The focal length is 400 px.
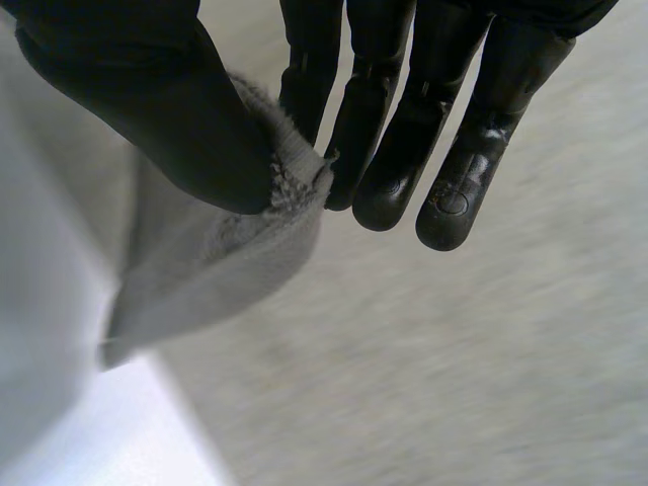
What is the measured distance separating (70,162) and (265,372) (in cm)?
42.9

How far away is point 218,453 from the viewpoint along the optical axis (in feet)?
1.902

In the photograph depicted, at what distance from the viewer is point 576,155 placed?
1.828 feet

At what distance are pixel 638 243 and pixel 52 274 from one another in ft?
2.558

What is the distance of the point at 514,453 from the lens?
0.562 meters

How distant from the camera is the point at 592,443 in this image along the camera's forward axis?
1.828ft

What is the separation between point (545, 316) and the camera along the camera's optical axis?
22.05 inches

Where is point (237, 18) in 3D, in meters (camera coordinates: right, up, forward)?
(-0.123, 0.328, 0.587)

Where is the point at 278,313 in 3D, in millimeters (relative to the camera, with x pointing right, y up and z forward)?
(-60, -107, 578)

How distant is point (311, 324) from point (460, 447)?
27.5cm

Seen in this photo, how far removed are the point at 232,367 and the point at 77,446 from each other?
22.4 centimetres

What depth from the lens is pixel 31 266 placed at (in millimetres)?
465

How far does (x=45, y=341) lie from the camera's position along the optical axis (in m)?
0.420

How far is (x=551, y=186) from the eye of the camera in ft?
1.835

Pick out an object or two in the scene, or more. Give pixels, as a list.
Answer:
- towel (224, 254)
